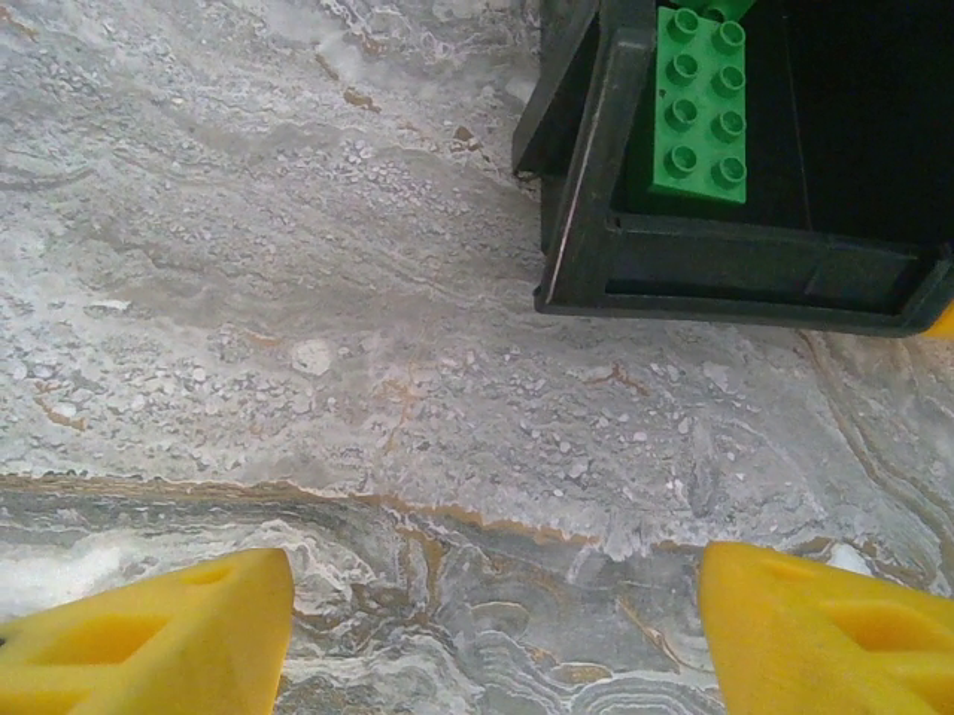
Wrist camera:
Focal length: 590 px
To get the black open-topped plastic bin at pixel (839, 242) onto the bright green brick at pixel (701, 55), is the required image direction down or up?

up

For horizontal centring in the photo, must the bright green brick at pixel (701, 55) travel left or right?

left

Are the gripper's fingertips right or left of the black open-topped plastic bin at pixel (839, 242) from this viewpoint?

left

